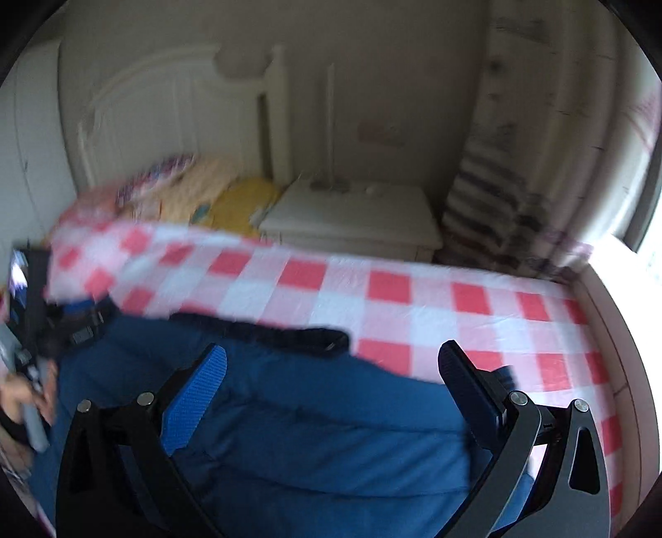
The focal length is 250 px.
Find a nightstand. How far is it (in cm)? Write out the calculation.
Position in the image: (373, 219)
Opposite edges: (272, 208), (437, 226)
Size in pixels = √((437 - 272)² + (226 - 208)²) = 166 px
Physical size ≈ 52.3 cm
Distance = focal length × physical size / size in pixels = 250 × 52.3 / 166 = 78.8 cm
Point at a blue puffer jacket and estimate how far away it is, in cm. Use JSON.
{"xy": [302, 445], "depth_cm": 13.9}
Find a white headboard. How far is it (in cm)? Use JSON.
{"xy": [169, 105], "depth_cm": 78.3}
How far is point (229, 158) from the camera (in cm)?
94.8
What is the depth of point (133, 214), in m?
0.653
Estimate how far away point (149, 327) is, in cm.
19.3
